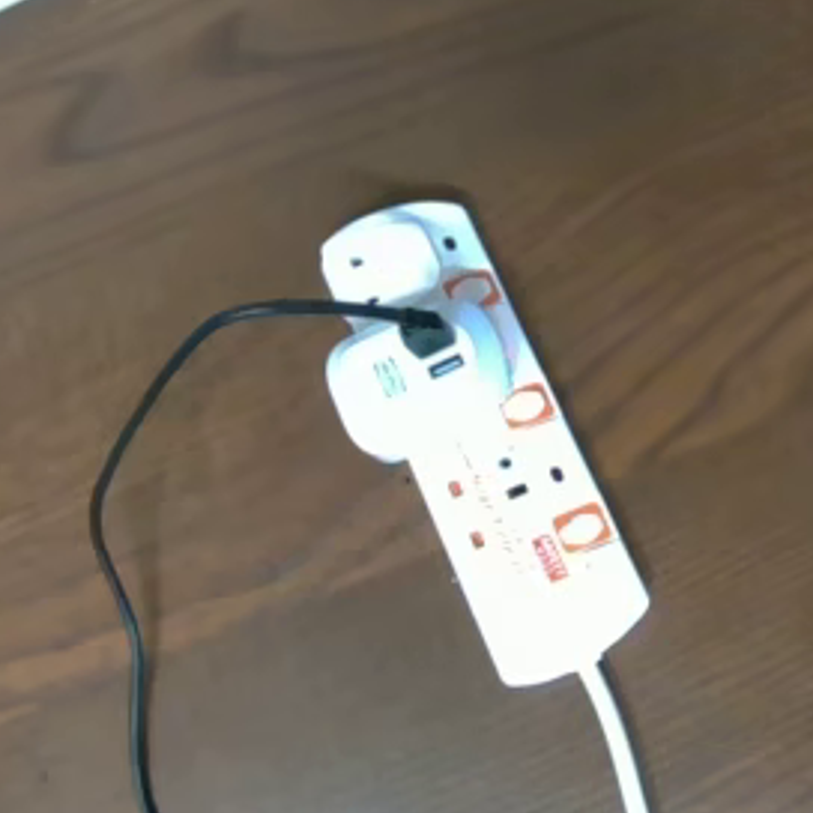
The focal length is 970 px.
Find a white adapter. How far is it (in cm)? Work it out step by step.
Location: (446, 393)
Endpoints: (358, 220), (574, 670)
Size in pixels = √((574 − 358)² + (670 − 220)²) = 499 px
Real size ≈ 20.7 cm
Distance from the camera = focal length × real size ÷ size in pixels = 970 × 20.7 ÷ 499 = 40.2 cm
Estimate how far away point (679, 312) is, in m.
0.422
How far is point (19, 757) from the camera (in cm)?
43.1
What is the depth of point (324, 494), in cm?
43.2
